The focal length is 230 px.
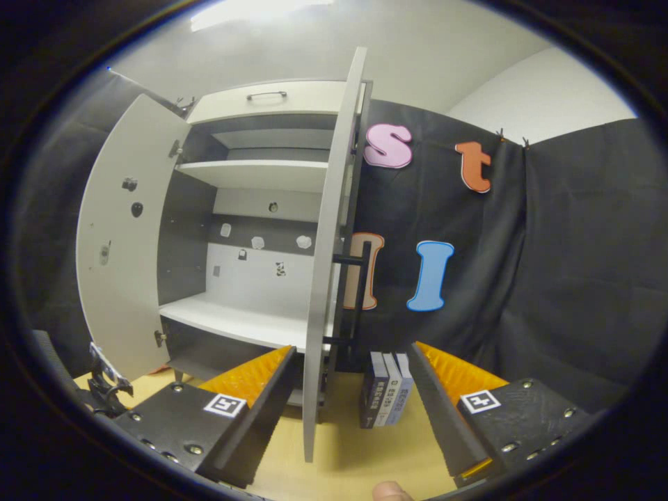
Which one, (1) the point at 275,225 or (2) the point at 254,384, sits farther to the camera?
(1) the point at 275,225

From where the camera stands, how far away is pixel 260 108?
448mm

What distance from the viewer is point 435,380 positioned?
87 mm

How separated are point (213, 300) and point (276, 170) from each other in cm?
53.7

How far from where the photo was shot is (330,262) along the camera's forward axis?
0.683 feet

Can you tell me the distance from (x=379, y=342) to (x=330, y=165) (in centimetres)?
82.2

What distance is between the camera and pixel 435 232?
77.0cm

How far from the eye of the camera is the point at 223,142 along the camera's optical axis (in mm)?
649

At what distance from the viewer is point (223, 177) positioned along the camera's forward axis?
22.77 inches

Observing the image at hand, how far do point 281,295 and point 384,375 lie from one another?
17.99 inches

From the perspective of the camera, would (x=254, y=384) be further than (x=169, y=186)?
No

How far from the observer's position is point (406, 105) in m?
0.80

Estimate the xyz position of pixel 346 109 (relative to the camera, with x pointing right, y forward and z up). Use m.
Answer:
(0.009, 0.200, 0.174)

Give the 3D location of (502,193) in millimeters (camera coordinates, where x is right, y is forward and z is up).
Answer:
(699, 721, 283)

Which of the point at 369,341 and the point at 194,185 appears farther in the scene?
the point at 369,341

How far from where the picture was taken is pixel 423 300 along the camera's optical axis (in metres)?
0.80

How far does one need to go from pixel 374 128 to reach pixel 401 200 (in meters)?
0.38

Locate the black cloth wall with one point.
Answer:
[566,278]
